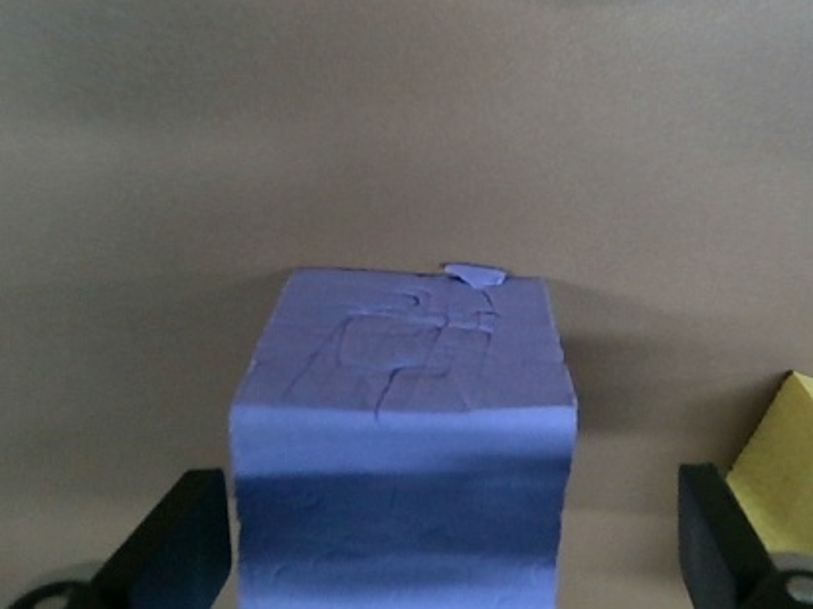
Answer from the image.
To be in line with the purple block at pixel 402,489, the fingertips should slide 0.3 inches to the left.
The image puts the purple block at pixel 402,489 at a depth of 5.4 inches.
